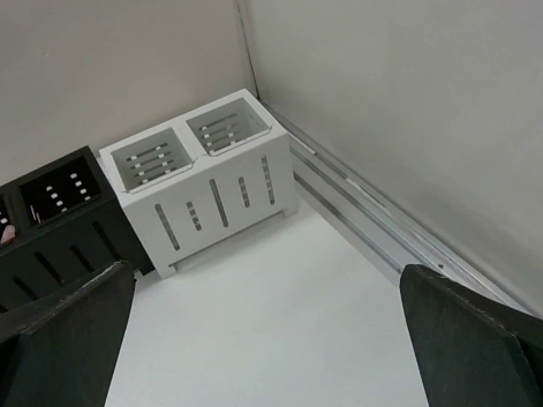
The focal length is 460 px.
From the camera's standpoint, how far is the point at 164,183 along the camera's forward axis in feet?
1.49

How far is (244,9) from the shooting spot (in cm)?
69.4

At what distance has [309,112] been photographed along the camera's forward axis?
69.4 cm

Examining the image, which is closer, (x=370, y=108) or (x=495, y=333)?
(x=495, y=333)

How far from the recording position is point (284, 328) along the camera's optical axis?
474 mm

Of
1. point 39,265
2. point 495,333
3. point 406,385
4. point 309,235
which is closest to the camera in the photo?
point 495,333

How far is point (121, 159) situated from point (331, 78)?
0.29 meters

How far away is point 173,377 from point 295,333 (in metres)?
0.13

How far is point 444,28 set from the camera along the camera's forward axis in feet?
1.35

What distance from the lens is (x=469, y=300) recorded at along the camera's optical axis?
0.11 m

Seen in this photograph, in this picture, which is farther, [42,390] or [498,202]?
[498,202]

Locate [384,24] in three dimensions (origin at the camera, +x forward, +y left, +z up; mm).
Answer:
(472, -117, 185)

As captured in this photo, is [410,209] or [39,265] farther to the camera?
[410,209]

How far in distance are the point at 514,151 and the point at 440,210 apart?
0.14m

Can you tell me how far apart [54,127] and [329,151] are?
0.40 meters

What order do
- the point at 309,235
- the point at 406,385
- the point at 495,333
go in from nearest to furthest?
the point at 495,333 → the point at 406,385 → the point at 309,235

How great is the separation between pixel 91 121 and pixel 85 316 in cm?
62.0

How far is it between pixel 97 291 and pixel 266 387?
352mm

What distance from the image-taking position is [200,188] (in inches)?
18.60

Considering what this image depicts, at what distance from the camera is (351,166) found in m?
0.66

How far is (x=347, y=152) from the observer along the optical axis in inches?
26.03

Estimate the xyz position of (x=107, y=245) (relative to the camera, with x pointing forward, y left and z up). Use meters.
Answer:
(0.482, 0.176, -0.045)

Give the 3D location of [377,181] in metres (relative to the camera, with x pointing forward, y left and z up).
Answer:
(0.633, -0.147, 0.030)
